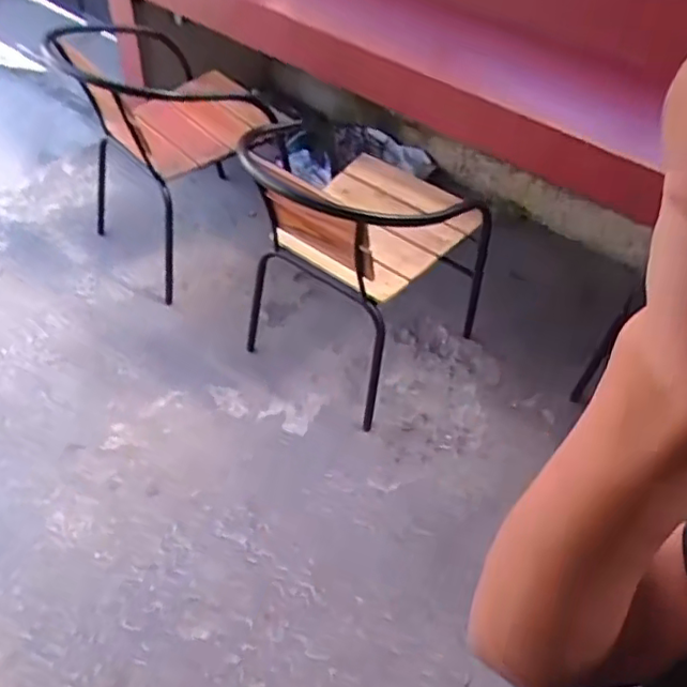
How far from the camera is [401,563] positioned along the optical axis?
57.48 inches

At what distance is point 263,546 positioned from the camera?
1483 millimetres

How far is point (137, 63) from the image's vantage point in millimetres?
2399

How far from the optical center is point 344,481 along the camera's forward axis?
158.8 cm

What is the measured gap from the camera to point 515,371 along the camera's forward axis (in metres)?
1.865

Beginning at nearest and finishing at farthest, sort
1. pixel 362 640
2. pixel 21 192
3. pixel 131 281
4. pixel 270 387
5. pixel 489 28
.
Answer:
pixel 362 640
pixel 270 387
pixel 131 281
pixel 21 192
pixel 489 28

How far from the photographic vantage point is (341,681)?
4.272 ft

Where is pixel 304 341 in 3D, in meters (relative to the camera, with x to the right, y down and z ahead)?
(-0.113, -0.005, 1.884)

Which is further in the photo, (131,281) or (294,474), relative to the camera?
(131,281)

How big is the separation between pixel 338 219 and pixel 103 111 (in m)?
0.933

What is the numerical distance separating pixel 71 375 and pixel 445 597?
1113 millimetres

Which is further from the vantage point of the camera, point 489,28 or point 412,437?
point 489,28

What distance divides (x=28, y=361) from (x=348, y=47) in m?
1.221

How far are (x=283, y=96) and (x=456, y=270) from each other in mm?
1268

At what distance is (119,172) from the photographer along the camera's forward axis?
2032mm

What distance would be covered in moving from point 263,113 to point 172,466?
98.3 cm

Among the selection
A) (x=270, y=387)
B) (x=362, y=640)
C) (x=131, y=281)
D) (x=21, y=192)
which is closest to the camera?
(x=362, y=640)

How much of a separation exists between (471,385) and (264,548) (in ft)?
2.371

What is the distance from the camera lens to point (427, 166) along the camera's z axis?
2.387 m

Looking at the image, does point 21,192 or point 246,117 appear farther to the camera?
point 21,192

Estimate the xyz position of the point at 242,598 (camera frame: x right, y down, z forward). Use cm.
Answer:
(-21.9, 55.3, 140.6)

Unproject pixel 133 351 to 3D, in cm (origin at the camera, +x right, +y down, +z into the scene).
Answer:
(-60.9, 2.3, 188.0)

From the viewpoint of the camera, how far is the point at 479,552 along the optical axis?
1.489 m
